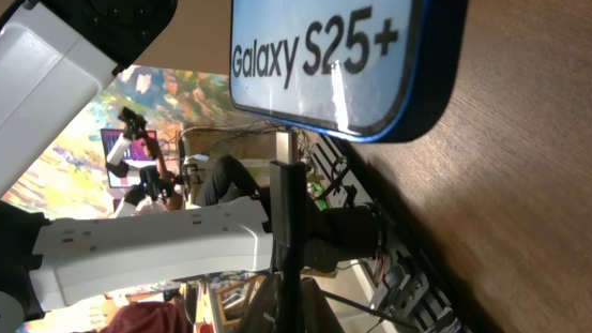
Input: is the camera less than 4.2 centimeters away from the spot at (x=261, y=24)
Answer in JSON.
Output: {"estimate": false}
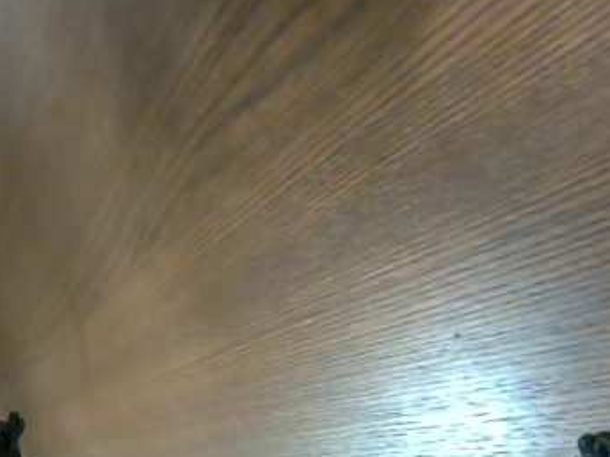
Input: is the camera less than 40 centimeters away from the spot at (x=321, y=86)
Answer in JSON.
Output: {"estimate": true}
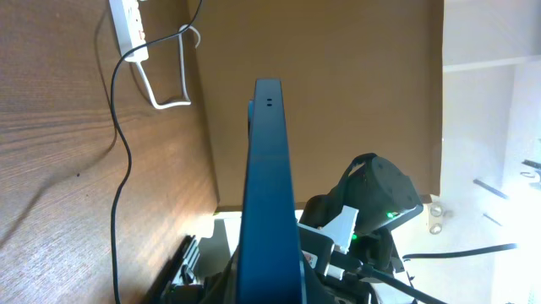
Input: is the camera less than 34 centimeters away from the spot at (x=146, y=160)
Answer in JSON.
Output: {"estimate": false}
